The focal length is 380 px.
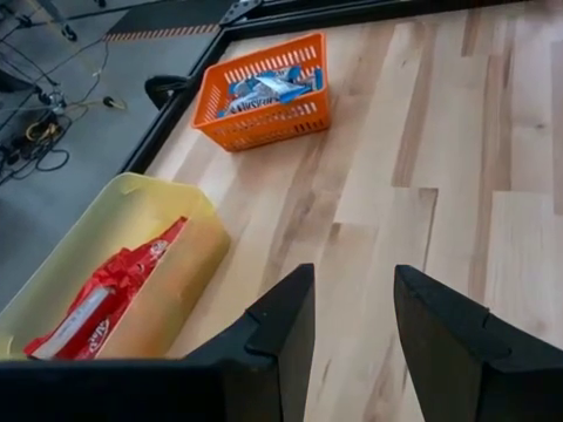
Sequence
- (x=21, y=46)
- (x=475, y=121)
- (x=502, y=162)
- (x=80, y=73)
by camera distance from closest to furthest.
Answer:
(x=502, y=162), (x=475, y=121), (x=80, y=73), (x=21, y=46)

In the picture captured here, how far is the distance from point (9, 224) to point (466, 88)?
100.34 inches

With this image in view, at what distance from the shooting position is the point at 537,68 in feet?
1.149

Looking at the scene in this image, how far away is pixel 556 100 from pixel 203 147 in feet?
1.258

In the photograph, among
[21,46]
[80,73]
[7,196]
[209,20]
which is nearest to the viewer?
[7,196]

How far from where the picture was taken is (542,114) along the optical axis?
31.8 cm

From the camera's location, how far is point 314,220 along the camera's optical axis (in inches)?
13.81

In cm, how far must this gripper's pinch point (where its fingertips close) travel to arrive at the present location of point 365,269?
20.2

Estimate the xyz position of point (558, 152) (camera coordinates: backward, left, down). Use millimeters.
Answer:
(-291, -229, -48)

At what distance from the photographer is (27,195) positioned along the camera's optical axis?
2.392 meters

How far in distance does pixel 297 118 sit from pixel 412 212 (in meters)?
0.161

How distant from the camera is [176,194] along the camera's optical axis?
0.364 meters

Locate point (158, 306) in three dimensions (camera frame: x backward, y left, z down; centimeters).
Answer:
(-31.0, 9.6, 7.6)

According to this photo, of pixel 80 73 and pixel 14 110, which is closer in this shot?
pixel 14 110

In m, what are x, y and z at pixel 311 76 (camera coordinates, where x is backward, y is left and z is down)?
(-0.447, -0.036, -0.158)

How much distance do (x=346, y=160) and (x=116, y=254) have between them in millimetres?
248

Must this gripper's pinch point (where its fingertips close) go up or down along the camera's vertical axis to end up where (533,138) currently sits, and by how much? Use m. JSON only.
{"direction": "up", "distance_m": 0.083}

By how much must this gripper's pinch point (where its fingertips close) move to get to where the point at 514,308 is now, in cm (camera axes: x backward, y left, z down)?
(-13.2, -13.6, 4.6)

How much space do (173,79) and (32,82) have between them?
131.95 inches

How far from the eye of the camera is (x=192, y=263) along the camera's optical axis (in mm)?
333

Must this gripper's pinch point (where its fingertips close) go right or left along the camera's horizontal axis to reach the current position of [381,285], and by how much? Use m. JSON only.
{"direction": "right", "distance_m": 0.057}

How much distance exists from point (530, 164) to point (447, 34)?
21.9cm

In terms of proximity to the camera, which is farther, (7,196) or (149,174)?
(7,196)

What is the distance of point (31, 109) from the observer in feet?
9.702

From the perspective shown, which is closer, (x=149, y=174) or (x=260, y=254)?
(x=260, y=254)

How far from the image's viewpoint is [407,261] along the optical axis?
0.954 feet

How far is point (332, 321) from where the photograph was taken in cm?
28.8
